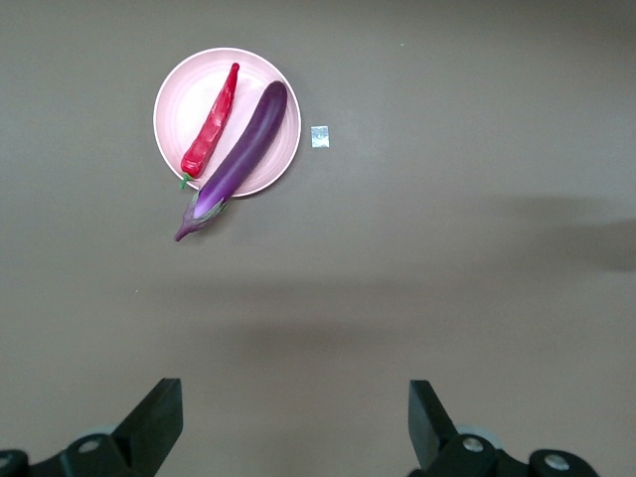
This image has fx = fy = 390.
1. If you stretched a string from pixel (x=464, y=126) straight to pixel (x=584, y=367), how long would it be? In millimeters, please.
about 429 mm
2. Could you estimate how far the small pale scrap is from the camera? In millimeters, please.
about 552 mm
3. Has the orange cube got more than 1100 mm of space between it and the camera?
not in this picture
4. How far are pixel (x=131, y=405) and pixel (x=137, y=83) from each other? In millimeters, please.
about 473 mm
